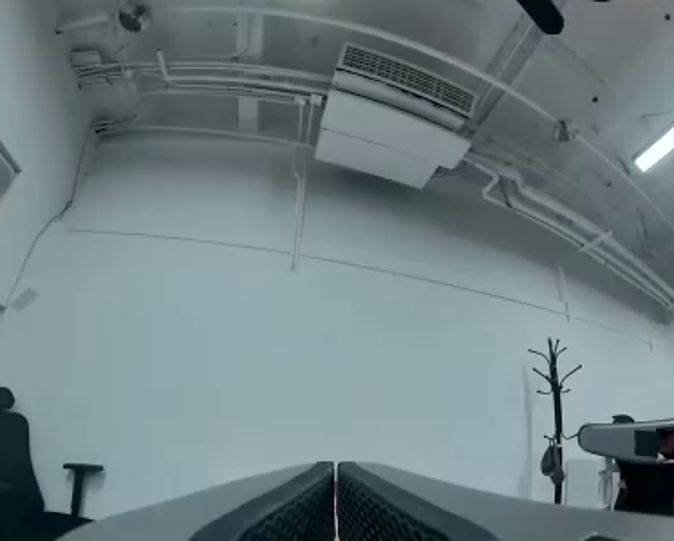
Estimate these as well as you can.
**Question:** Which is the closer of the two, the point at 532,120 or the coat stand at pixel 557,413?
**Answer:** the coat stand at pixel 557,413

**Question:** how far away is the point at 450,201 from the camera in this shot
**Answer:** 2.41 m

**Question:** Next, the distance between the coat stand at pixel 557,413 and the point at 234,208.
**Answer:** 2.60 m

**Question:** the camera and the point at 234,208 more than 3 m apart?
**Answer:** no

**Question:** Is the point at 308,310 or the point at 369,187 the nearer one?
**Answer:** the point at 308,310

